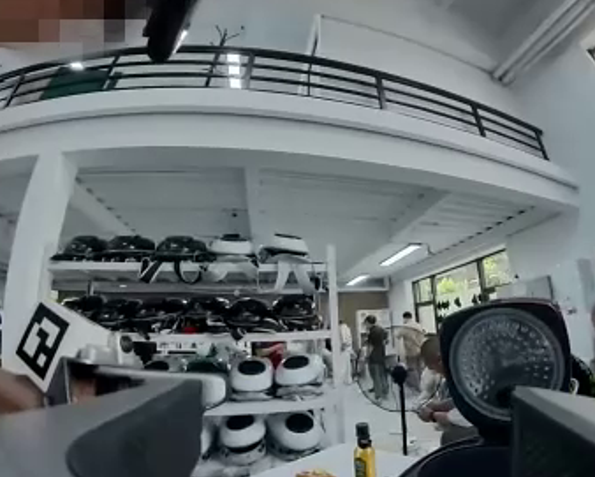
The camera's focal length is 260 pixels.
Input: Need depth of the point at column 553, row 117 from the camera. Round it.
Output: 262 centimetres
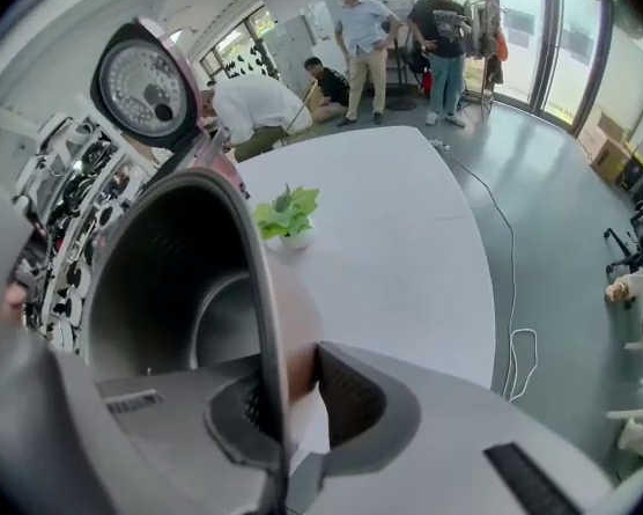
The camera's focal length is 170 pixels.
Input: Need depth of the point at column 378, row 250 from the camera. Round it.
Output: 25 centimetres
